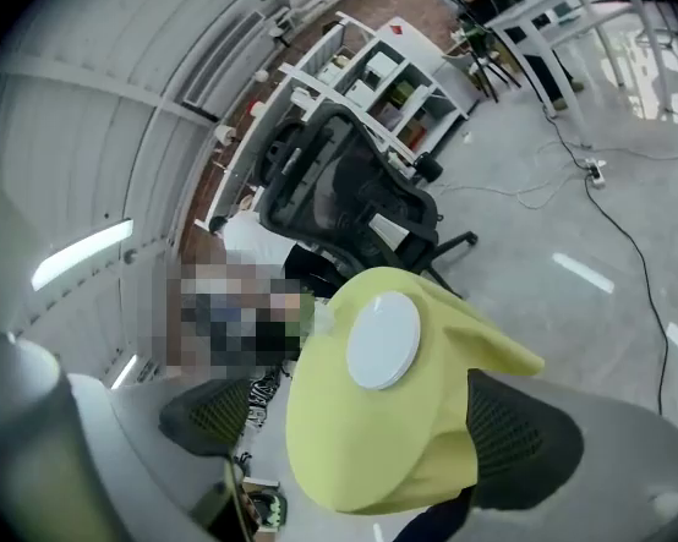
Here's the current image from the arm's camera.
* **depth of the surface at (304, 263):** 1.592 meters
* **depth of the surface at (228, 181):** 1.832 meters
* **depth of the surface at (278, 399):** 2.328 meters
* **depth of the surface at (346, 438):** 0.222 meters
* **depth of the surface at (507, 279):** 0.676 meters
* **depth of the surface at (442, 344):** 0.195 meters
